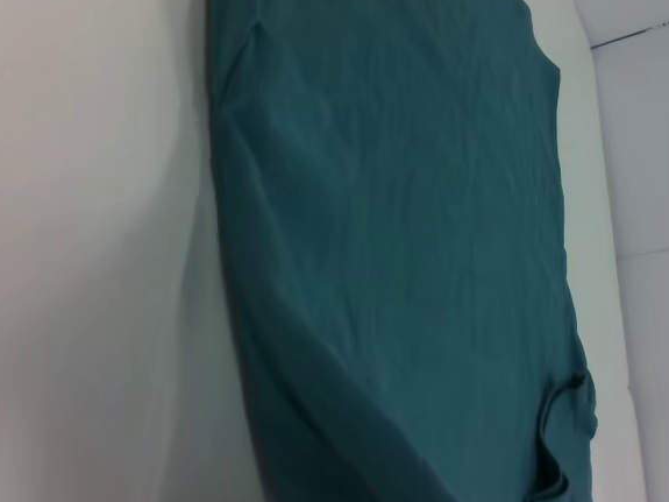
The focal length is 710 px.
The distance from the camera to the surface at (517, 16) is 69.7 centimetres.
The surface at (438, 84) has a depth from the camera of 46.7 centimetres.
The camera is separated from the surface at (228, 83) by 25.3 centimetres.
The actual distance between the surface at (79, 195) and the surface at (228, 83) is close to 8.1 centimetres.
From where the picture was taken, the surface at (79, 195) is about 19.3 centimetres away.
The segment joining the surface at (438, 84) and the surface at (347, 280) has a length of 21.2 centimetres.
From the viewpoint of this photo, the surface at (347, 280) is 30.6 centimetres away.
